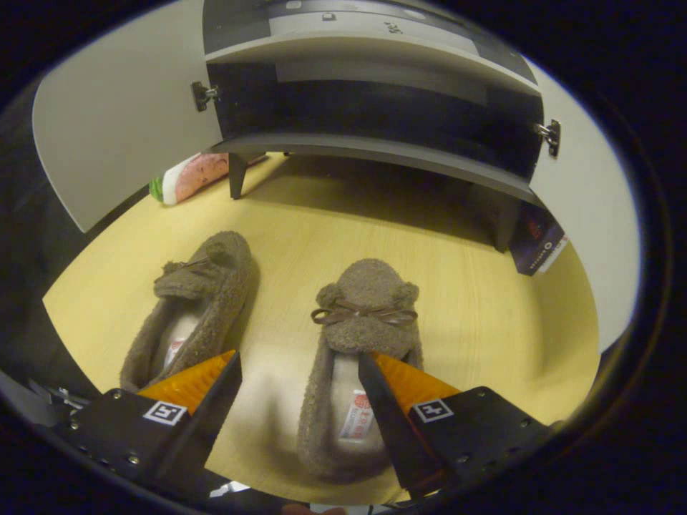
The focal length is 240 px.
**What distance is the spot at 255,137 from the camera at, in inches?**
Roughly 11.2 in.

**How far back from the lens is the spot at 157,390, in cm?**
Close to 6.5 cm.

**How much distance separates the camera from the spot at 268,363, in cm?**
The spot at 268,363 sits about 18.1 cm away.

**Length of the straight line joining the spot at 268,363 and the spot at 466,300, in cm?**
I get 23.0 cm.

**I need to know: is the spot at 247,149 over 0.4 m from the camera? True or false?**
False

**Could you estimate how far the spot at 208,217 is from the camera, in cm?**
The depth is 32.8 cm.

